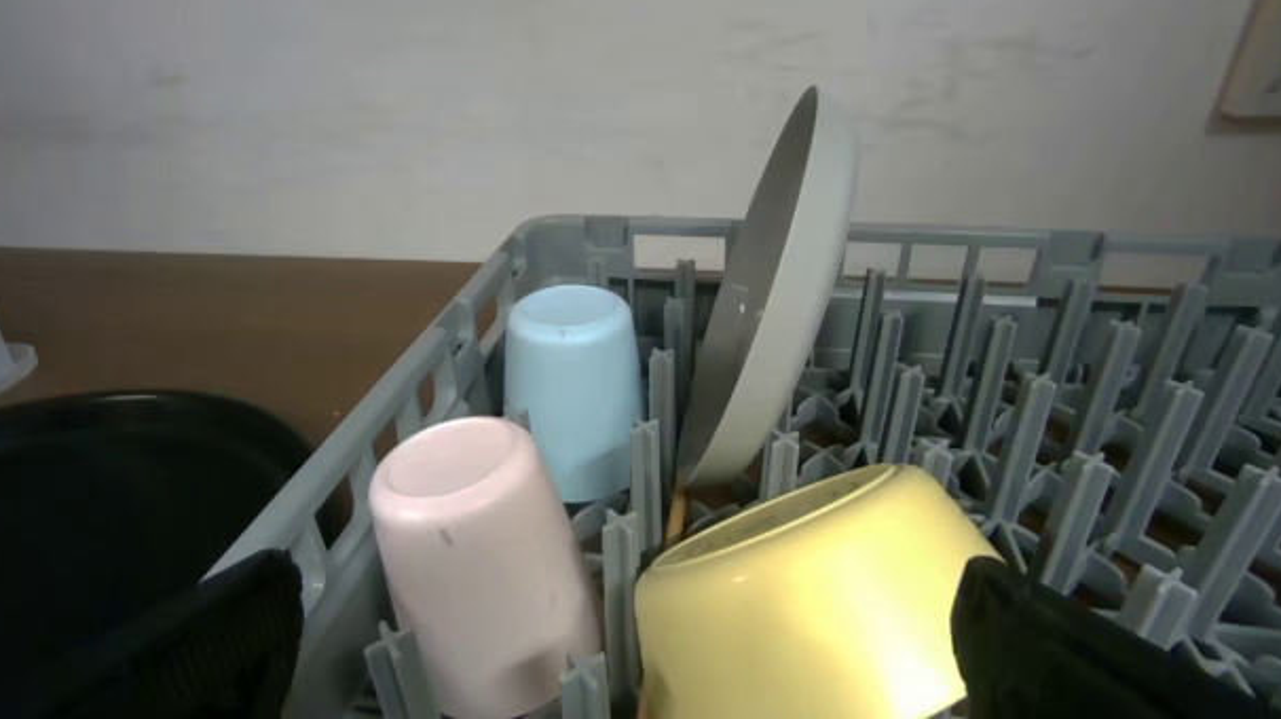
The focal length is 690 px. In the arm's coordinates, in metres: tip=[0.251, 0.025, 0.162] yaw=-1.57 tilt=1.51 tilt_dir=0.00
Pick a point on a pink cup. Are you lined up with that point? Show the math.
Pink cup: pixel (487, 578)
Going straight down, the gripper lands: below the picture
Gap right in the picture ≈ -0.047 m
Gap up in the picture ≈ 0.086 m
Picture right, in the arm's axes = (cos(yaw), sin(yaw)) = (cos(-1.57), sin(-1.57)) = (0.001, -1.000)
Picture up, in the arm's axes = (-sin(yaw), cos(yaw)) = (1.000, 0.001)
Move = gap right * picture right + gap up * picture up = -0.047 * (0.001, -1.000) + 0.086 * (1.000, 0.001) = (0.086, 0.047) m
New position = tip + move = (0.251, 0.025) + (0.086, 0.047) = (0.337, 0.072) m
Length of the move = sqrt(0.086^2 + 0.047^2) = 0.098 m
Lined up (within 0.02 m)? 0.098 >= 0.02, so no
